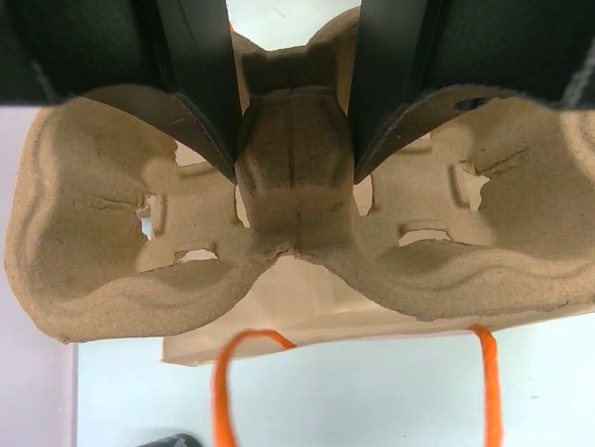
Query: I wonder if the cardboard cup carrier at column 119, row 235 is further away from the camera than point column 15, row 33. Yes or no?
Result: yes
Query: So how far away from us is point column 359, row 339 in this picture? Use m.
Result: 0.41
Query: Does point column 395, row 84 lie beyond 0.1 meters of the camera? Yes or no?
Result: no
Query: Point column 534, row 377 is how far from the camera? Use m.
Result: 0.34
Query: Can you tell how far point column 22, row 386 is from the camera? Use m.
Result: 0.54
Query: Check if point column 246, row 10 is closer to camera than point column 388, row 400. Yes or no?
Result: no
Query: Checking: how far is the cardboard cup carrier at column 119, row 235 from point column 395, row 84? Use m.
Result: 0.13
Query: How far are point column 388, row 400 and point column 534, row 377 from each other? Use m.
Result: 0.14
